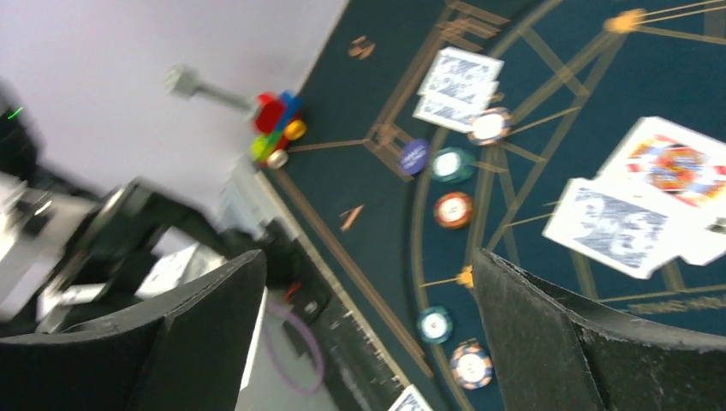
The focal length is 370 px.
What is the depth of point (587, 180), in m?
0.354
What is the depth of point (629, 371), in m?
0.059
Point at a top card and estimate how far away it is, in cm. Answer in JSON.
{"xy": [462, 70], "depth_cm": 46.2}
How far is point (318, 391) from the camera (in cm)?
54.1
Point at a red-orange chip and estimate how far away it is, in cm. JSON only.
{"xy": [455, 205], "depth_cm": 42.8}
